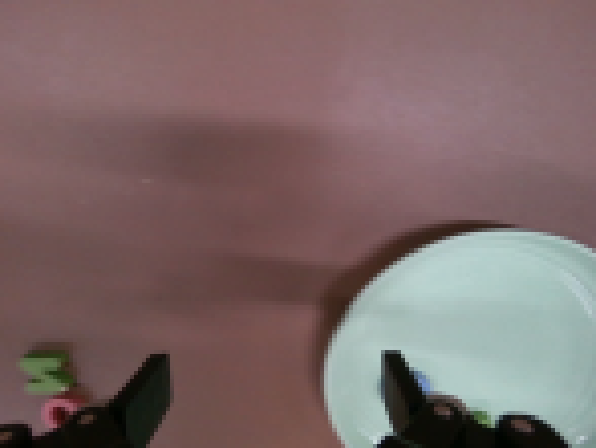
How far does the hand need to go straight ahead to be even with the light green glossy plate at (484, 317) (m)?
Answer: 0.068
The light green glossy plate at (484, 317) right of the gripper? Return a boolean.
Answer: True
